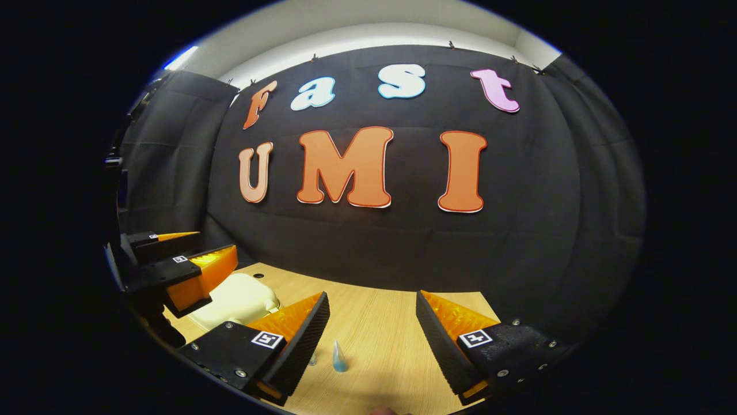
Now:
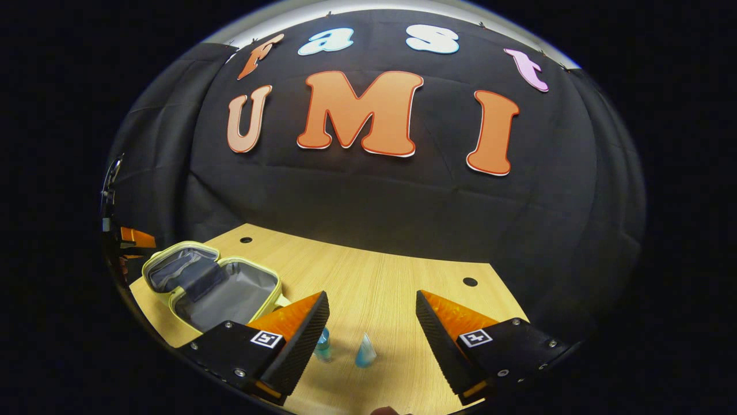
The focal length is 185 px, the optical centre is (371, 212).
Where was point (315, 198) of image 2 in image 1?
[315, 243]
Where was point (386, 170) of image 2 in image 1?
[370, 218]
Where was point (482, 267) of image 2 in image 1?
[472, 295]
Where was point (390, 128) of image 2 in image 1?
[369, 183]
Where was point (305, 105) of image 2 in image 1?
[300, 163]
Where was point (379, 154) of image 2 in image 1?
[362, 206]
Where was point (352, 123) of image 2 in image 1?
[338, 180]
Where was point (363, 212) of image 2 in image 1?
[355, 254]
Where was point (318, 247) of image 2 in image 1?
[320, 284]
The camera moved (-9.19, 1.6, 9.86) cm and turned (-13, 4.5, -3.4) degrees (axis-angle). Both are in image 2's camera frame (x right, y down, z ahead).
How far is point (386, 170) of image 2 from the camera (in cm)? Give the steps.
In image 1: (370, 218)
Lens distortion: too large to triangulate
Estimated depth ≈ 50.2 cm
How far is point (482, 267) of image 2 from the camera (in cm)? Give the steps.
In image 1: (472, 295)
Lens distortion: too large to triangulate
Estimated depth ≈ 58.4 cm
